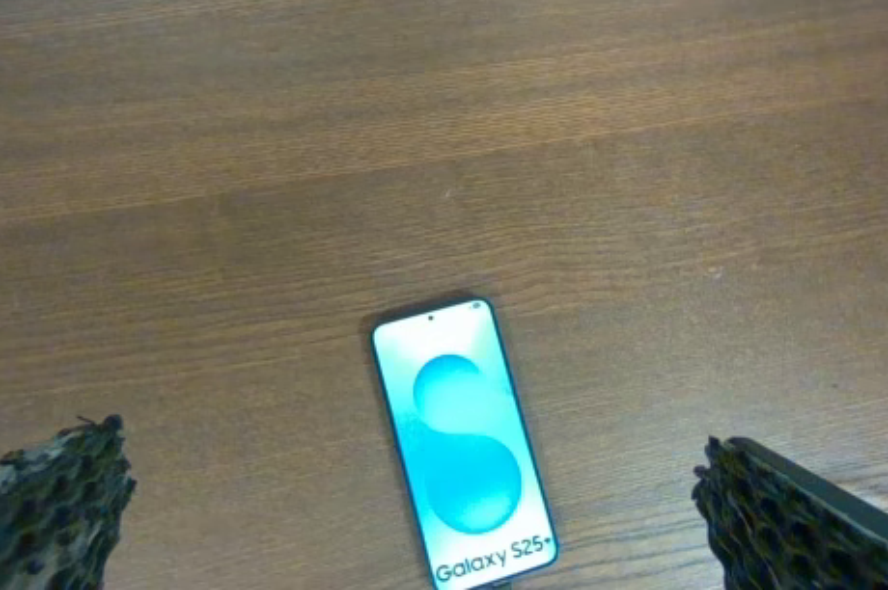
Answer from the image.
I need to center on the phone @ [452, 400]. Shift left or right?
Right
Given the gripper's current pointing direction, how far ahead of the fingertips is the phone @ [452, 400]? I need it in inches. Roughly is fine.
9in
